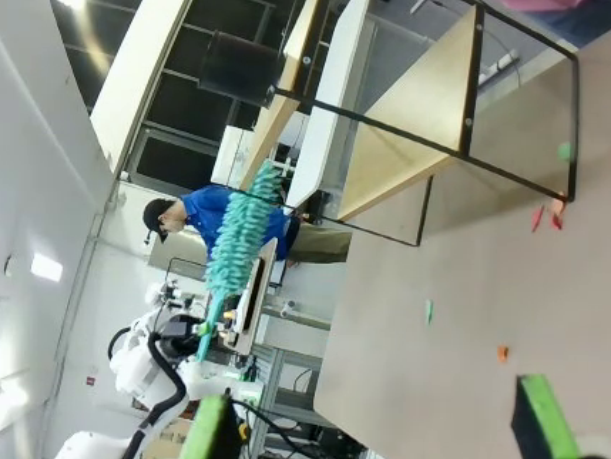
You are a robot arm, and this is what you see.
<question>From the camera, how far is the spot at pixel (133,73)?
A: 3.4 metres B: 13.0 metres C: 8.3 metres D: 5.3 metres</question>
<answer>D: 5.3 metres</answer>
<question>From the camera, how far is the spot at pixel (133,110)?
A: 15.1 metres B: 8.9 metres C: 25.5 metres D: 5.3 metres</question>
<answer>D: 5.3 metres</answer>
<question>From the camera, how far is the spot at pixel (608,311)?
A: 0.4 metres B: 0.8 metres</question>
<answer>A: 0.4 metres</answer>
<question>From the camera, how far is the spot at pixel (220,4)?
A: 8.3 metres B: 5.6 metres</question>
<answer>B: 5.6 metres</answer>
